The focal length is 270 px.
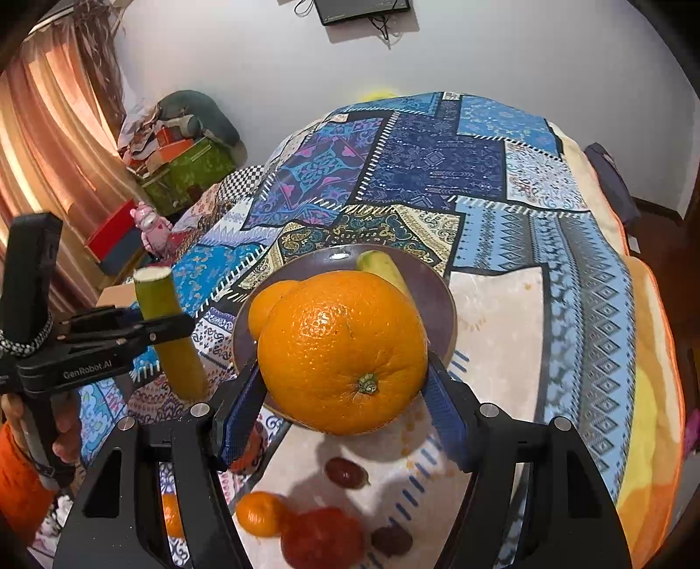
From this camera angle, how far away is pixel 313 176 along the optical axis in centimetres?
44.1

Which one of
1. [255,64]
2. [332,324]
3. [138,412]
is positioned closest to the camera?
[332,324]

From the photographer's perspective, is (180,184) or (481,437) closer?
(481,437)

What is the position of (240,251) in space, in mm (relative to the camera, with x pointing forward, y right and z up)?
(373, -147, 57)

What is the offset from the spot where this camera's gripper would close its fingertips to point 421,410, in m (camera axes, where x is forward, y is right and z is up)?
(0.038, 0.054, -0.046)

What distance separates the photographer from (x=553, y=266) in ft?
0.585

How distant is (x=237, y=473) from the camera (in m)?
0.157

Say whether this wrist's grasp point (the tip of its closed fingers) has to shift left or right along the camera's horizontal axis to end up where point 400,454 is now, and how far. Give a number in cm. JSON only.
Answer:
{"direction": "right", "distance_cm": 3.7}

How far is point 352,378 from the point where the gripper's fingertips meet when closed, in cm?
3.8

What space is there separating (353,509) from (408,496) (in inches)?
1.41

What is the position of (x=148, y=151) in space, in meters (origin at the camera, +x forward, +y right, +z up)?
(1.142, -1.147, 0.824)

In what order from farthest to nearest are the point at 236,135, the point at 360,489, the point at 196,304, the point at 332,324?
the point at 236,135 → the point at 196,304 → the point at 360,489 → the point at 332,324

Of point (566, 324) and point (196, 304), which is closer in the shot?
point (566, 324)

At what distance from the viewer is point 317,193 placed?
0.391m

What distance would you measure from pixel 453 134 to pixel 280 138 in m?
1.277

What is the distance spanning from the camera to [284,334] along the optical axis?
0.311 ft

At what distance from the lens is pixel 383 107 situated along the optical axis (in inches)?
18.14

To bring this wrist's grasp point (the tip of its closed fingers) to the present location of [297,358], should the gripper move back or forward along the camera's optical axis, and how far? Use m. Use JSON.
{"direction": "back", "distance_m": 0.038}

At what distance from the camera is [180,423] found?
6.5cm

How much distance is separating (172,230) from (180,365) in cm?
91.5

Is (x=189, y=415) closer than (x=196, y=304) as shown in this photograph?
Yes

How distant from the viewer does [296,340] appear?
0.092 metres

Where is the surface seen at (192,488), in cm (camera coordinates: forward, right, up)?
(4.4, -3.6, -4.7)

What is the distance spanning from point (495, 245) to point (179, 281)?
0.433 meters

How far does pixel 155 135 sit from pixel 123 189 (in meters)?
0.378

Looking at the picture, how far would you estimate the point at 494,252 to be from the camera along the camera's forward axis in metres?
0.239

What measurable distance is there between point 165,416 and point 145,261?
89.6 cm
